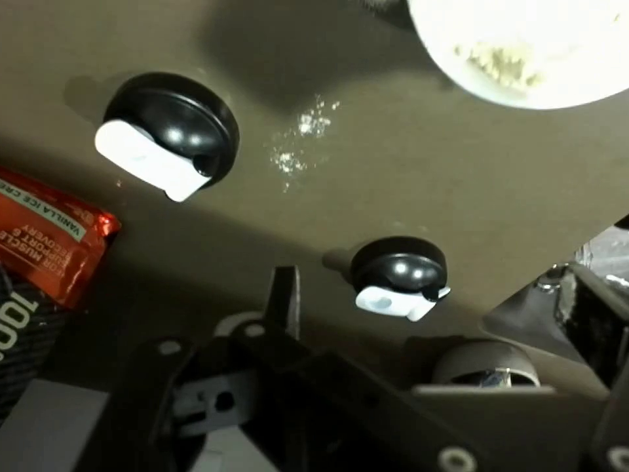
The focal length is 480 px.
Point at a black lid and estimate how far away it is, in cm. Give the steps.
Position in the image: (399, 257)
Edges: (349, 265), (448, 287)
Span in pixels = √((448 - 349)² + (287 - 265)²) = 101 px
Actual span ≈ 10.0 cm
Distance from the camera = focal length × actual span / span in pixels = 480 × 10.0 / 101 = 47.5 cm
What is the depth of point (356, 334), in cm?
59.2
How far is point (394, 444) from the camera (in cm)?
7.3
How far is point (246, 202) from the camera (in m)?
0.424
